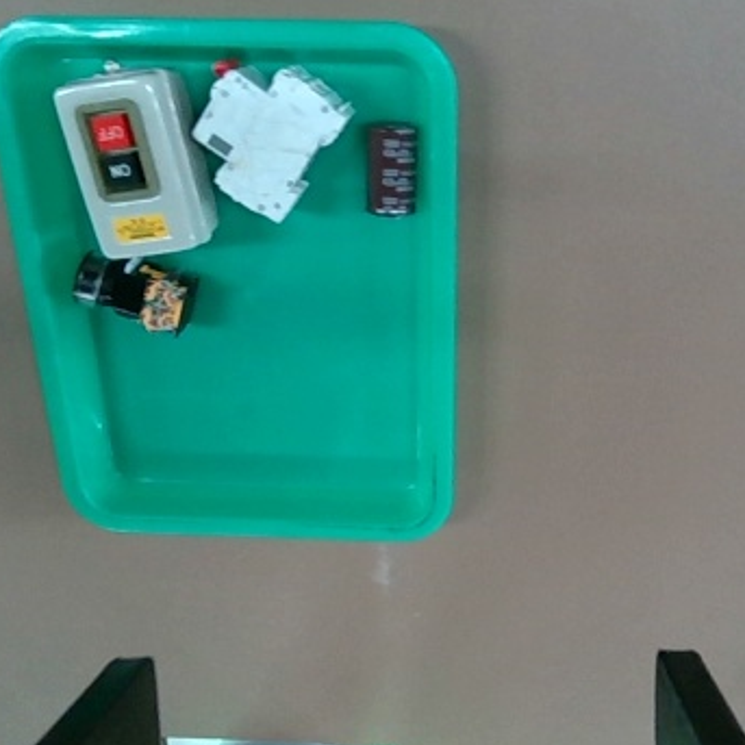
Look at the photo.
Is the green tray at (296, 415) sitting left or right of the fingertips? left
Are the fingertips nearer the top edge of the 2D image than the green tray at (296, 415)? no
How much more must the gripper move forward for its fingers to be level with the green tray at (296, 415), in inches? roughly 16.0 in
